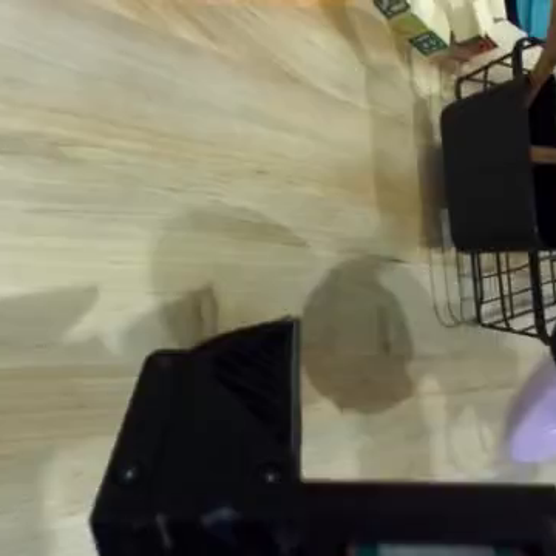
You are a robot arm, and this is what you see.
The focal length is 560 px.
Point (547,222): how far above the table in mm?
Its height is 111 mm.

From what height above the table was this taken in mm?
The camera is at 352 mm.

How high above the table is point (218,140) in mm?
It's 0 mm up.

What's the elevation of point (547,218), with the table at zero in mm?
Its height is 111 mm.

